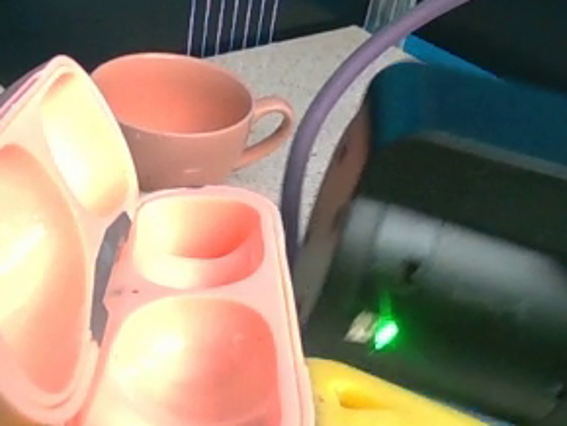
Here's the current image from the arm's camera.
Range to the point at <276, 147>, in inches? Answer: 23.0 in
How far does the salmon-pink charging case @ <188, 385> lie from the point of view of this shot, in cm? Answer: 7.4 cm
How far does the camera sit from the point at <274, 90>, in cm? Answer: 71.3 cm
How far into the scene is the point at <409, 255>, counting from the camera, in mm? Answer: 151 mm
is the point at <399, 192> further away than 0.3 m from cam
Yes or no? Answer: No
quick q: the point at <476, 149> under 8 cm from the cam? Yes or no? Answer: No
